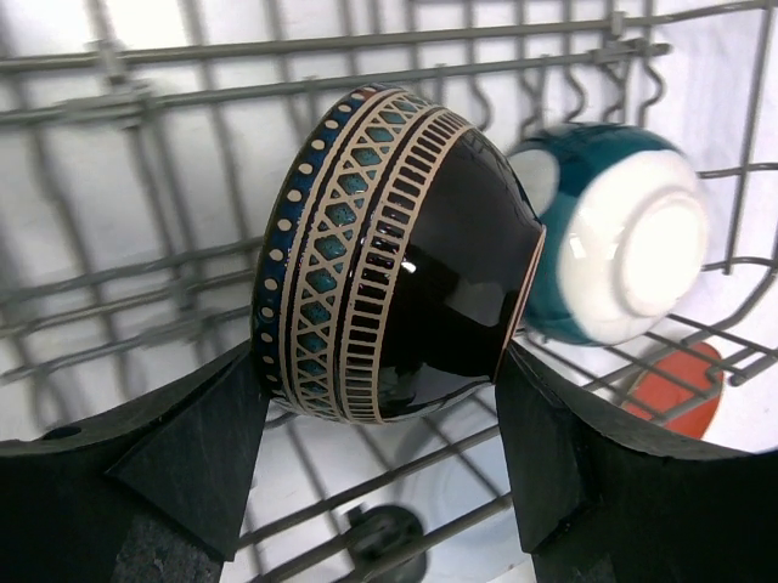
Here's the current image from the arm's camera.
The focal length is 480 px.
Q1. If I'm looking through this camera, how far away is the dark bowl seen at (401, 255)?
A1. 4.2 in

